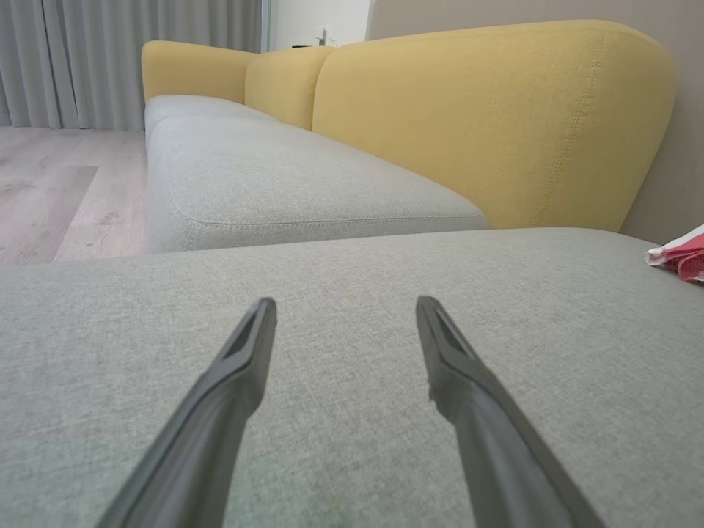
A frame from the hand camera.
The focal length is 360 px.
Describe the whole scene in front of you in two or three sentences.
You are looking across a grey upholstered sofa with a yellow backrest, and your two gripper fingers reach in from the bottom of the view. A piece of red and white material lies at the right edge. In the background there are grey curtains, a light wood-look floor and pale walls.
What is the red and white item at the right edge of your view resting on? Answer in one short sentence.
It is resting on the grey seat surface.
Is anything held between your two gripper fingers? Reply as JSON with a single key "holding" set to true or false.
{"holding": false}
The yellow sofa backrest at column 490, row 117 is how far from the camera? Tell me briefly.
Roughly 0.717m from the viewpoint.
